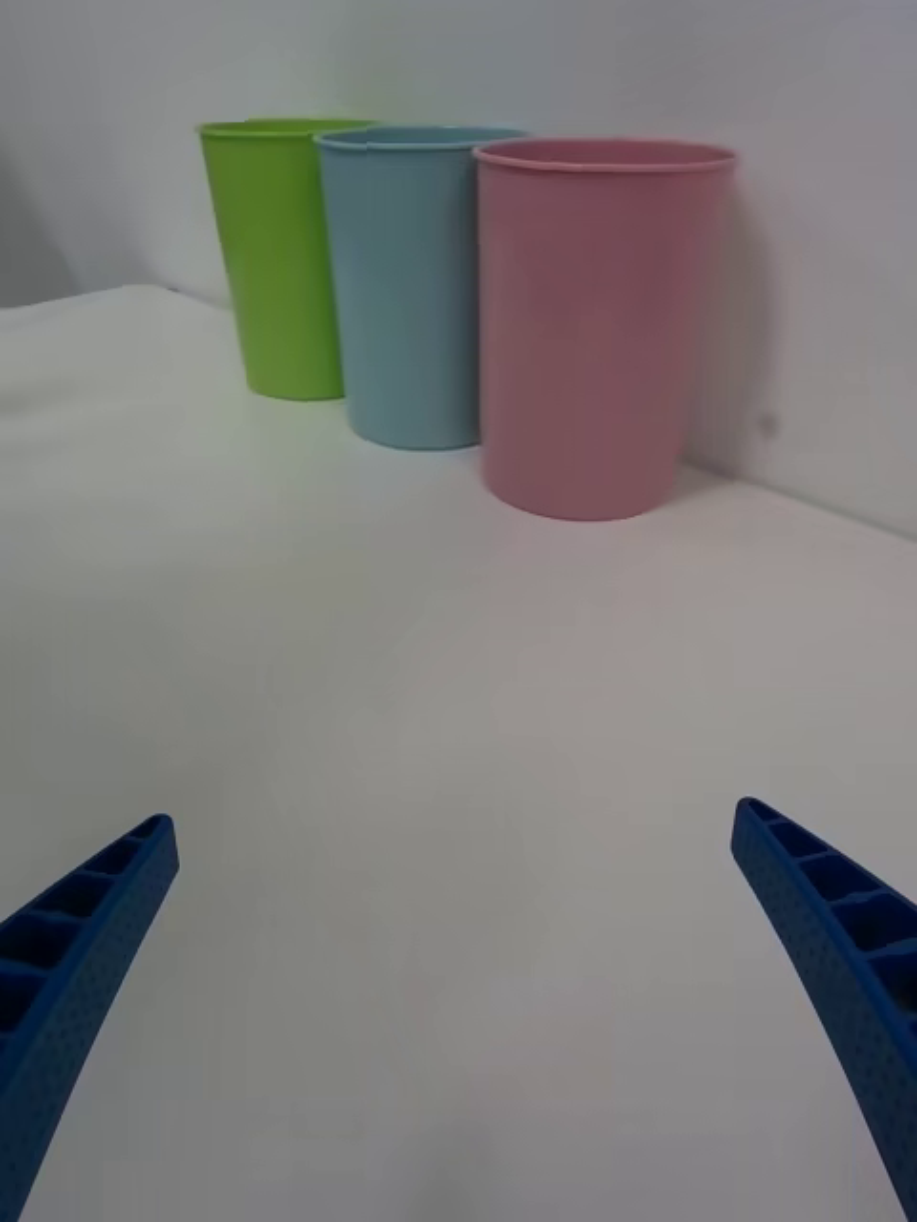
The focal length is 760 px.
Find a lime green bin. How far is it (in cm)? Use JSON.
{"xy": [283, 256], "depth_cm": 63.7}
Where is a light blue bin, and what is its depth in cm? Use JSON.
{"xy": [411, 287], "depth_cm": 54.4}
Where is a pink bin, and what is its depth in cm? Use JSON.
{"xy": [597, 327], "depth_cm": 44.9}
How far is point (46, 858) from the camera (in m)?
0.31
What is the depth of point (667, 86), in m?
0.50
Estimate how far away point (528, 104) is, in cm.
57.4
